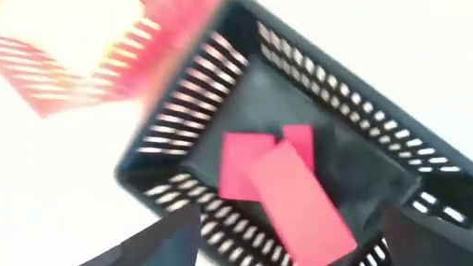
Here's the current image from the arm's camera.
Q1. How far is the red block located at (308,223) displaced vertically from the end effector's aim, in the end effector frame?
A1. 2.1 cm down

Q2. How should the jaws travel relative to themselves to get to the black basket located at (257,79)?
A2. 1.6 cm to the left; 4.1 cm up; 9.8 cm forward

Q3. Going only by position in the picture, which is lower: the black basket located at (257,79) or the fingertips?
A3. the fingertips

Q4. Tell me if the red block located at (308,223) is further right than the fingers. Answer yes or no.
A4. yes

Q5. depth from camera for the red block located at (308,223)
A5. 14.5 cm

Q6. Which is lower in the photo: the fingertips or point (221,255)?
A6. point (221,255)

